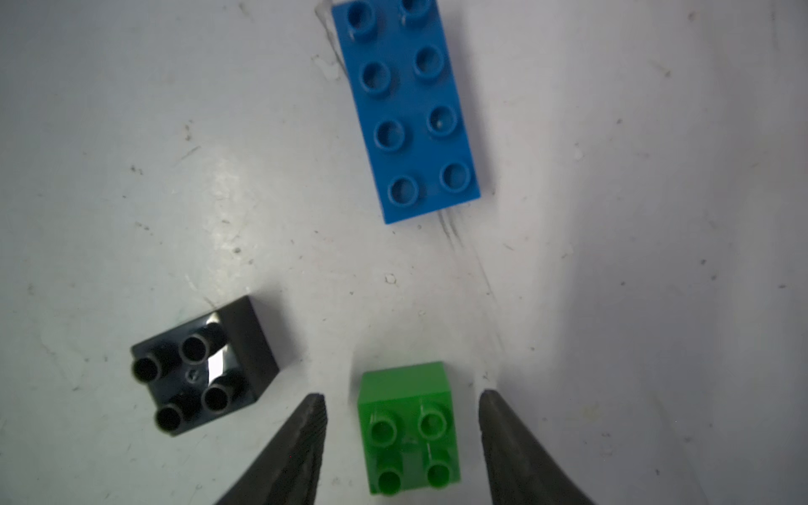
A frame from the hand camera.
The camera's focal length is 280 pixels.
left-right and up-down from the tool axis to the green brick at <405, 397>: 0.002 m right / 0.002 m up.
vertical TCP jog to the blue brick at <391, 32> in wrist frame: 0.104 m up.
the green brick at <405, 397> depth: 0.097 m.
lateral gap from the gripper to the blue brick at <391, 32>: 0.003 m left.
depth to the blue brick at <391, 32>: 0.087 m.
